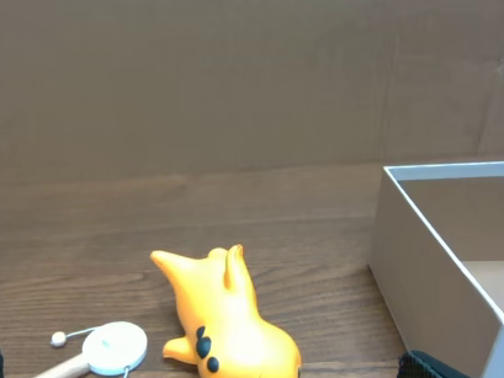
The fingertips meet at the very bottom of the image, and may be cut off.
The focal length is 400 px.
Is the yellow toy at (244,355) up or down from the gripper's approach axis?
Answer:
Down
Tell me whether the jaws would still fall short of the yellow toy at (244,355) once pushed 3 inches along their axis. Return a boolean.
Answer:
True
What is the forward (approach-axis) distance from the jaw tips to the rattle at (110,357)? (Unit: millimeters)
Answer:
About 155 millimeters
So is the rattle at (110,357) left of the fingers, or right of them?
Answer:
Left
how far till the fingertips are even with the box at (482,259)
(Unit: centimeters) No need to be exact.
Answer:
About 25 centimeters
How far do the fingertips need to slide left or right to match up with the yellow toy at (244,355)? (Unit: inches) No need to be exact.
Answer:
Right 1 inch
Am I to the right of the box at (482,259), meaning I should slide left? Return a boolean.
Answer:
False
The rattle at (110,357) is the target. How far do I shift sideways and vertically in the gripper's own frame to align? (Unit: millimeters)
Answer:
Left 70 millimeters, down 152 millimeters
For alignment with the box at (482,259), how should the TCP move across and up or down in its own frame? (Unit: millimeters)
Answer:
Right 261 millimeters, down 121 millimeters
